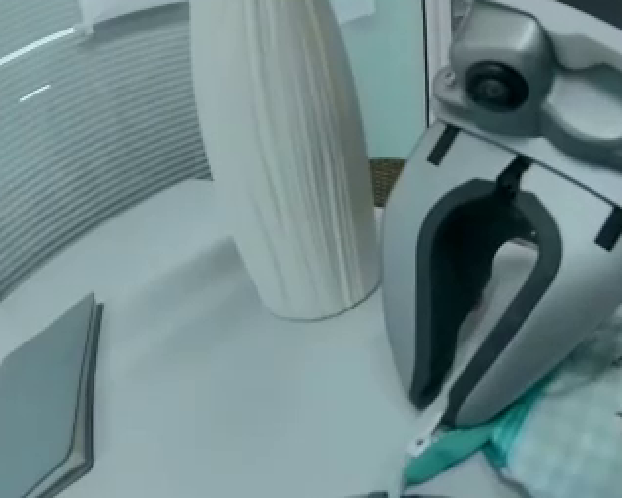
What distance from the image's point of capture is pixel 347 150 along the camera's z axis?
6.12 inches

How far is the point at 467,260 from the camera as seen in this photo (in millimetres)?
128

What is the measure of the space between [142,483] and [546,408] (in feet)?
0.623

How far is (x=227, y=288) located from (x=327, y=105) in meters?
0.168

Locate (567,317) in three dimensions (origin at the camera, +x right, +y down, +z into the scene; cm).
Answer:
(9.0, 1.9, 7.8)

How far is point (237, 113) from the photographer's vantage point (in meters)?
0.140

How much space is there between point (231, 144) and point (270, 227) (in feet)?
0.143

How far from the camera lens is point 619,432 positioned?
49 mm

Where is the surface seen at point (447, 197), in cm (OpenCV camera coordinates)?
(5.3, -2.3, 11.4)

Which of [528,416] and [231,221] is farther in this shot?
[231,221]

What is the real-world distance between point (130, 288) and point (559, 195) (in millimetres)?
374

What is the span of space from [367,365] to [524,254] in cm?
15.9

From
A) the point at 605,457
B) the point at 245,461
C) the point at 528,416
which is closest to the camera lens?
the point at 605,457

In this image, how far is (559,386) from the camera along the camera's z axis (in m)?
0.074

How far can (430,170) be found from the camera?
0.122 meters

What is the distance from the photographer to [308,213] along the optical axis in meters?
0.155

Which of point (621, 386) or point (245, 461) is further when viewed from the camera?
point (245, 461)

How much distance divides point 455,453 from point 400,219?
9.9cm

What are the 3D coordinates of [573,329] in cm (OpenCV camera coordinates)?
(9.2, 2.3, 7.6)

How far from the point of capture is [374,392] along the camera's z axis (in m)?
0.129

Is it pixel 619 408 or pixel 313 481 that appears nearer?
pixel 619 408

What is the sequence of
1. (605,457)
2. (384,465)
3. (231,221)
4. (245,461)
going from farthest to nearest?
(231,221), (245,461), (384,465), (605,457)

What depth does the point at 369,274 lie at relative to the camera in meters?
0.189
